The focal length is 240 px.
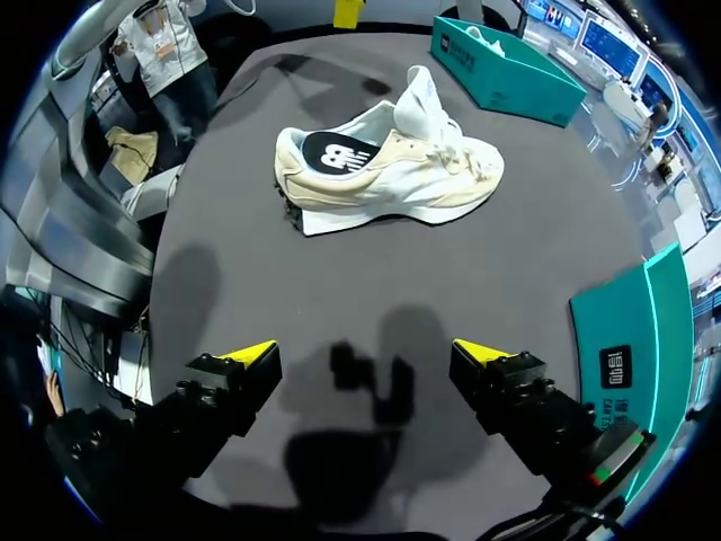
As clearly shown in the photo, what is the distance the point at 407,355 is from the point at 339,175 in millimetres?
191

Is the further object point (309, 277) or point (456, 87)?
point (456, 87)

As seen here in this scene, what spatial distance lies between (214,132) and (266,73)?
0.272 metres

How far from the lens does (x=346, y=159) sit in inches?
9.24

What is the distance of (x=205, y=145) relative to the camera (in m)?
0.365

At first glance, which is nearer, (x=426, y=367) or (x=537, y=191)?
(x=426, y=367)

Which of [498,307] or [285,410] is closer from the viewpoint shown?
[285,410]

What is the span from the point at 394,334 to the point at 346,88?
0.479 metres

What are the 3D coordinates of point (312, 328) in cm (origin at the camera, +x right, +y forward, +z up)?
(-5.7, 24.4, -7.3)

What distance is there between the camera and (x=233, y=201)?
0.308 m

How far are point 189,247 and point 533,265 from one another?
1.589 feet

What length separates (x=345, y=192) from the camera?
22.1 centimetres

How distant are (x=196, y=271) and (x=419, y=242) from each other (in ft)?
0.977

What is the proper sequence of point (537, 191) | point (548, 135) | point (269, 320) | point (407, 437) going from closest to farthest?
point (407, 437) < point (269, 320) < point (537, 191) < point (548, 135)

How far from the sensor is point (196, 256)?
0.276 meters

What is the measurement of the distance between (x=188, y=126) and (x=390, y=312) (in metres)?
1.485

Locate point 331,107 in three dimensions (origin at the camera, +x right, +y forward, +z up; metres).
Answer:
(-0.064, 0.384, 0.287)

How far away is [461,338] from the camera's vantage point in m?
0.236

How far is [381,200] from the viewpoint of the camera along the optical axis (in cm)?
24.6

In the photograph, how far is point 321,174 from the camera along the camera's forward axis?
21.0 centimetres

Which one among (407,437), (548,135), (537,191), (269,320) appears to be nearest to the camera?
(407,437)

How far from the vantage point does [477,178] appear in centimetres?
24.9

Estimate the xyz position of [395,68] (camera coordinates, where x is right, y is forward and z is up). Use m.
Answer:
(0.076, 0.458, 0.483)
